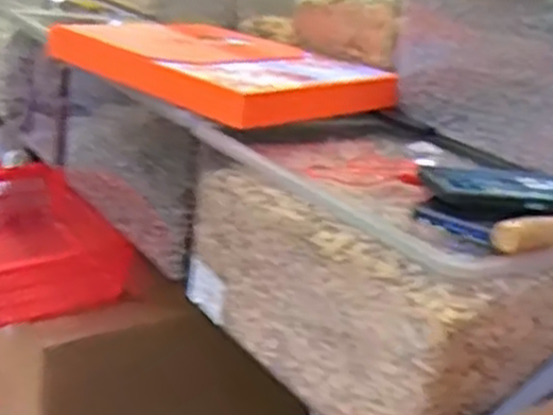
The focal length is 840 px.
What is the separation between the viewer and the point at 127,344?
4.112 feet

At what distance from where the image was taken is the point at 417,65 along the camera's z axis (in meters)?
0.927

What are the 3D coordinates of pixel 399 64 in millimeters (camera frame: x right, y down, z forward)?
(141, -164, 956)

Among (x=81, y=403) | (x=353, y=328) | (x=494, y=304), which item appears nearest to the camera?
(x=494, y=304)

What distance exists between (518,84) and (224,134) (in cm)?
29.3

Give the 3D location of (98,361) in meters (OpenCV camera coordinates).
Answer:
(-0.263, 0.227, 1.245)

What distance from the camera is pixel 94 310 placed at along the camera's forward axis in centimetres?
123.5

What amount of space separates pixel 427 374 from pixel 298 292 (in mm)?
165

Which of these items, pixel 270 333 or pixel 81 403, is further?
pixel 81 403

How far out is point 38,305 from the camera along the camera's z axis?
3.947ft

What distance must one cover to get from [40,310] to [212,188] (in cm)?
48.1

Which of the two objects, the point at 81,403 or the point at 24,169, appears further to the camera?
the point at 24,169

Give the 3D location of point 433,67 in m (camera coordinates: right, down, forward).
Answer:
(0.171, -0.153, 0.915)

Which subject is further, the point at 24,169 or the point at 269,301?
the point at 24,169

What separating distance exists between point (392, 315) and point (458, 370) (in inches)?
2.43

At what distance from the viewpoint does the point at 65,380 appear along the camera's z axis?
1.238 metres

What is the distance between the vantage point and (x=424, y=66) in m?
0.920

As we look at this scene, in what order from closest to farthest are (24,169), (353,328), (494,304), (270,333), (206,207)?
(494,304) < (353,328) < (270,333) < (206,207) < (24,169)

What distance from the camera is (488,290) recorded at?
62.8cm

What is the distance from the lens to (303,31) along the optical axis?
3.681ft

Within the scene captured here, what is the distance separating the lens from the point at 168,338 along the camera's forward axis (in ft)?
4.168

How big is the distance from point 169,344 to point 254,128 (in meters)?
0.529

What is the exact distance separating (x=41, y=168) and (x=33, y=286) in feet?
1.109
